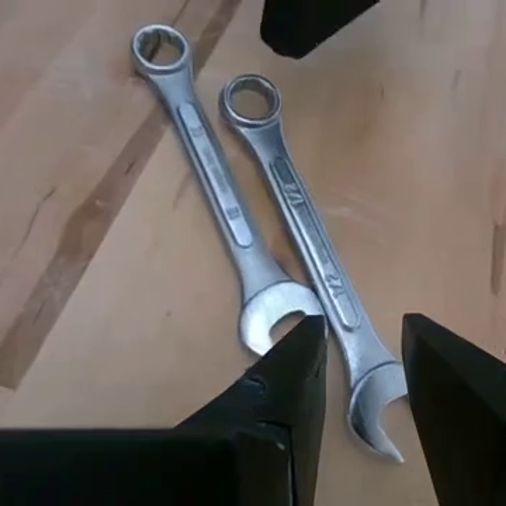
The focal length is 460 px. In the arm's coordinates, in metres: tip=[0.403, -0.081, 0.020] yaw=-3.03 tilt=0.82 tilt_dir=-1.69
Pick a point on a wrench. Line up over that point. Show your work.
Wrench: at (279, 297)
Spot straight below the gripper: (339, 357)
Error right in the picture ≈ -0.017 m
Error up in the picture ≈ 0.016 m
Picture right, in the arm's axes = (cos(yaw), sin(yaw)) = (cos(-3.03), sin(-3.03)) = (-0.994, -0.111)
Picture up, in the arm's axes = (-sin(yaw), cos(yaw)) = (0.111, -0.994)
Move = error right * picture right + error up * picture up = -0.017 * (-0.994, -0.111) + 0.016 * (0.111, -0.994) = (0.019, -0.014) m
Goal = tip + move = (0.403, -0.081) + (0.019, -0.014) = (0.422, -0.095) m
Distance to move = sqrt(0.019^2 + (-0.014)^2) = 0.024 m
Lined up already (within 0.02 m)? 0.024 >= 0.02, so no
